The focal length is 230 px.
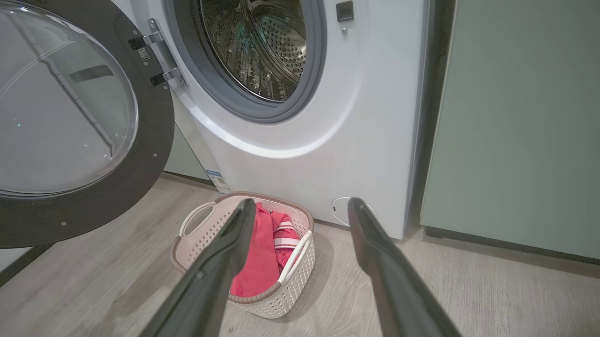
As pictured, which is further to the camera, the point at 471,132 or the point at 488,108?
the point at 471,132

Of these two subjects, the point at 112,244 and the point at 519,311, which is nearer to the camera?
the point at 519,311

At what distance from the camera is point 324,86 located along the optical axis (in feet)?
1.306

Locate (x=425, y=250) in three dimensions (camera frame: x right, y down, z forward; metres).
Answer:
(0.303, 0.152, 0.555)

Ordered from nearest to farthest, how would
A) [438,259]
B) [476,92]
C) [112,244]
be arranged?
[476,92], [438,259], [112,244]

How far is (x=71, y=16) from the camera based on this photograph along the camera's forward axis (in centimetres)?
34.5

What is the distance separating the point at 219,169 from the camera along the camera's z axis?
28.08 inches

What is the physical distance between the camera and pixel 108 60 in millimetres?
405

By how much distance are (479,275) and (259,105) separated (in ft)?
2.042

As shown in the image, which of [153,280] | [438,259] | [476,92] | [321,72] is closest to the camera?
[476,92]

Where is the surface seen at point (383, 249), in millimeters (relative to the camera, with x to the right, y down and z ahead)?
(27, 20, 76)

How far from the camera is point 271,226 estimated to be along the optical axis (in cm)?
51.6

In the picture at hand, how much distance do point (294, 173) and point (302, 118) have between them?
0.144 m

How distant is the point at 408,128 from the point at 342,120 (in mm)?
109

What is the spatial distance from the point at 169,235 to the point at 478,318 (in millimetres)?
879

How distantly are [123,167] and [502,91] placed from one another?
664mm

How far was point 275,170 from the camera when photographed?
58.3 cm

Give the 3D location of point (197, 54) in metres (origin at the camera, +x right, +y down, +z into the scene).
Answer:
(-0.232, -0.297, 0.500)

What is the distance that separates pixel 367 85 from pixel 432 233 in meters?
0.405

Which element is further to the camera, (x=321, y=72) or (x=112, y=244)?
(x=112, y=244)

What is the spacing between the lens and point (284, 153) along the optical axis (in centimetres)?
54.0

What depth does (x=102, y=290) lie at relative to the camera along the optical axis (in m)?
0.667

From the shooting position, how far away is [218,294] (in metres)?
0.067
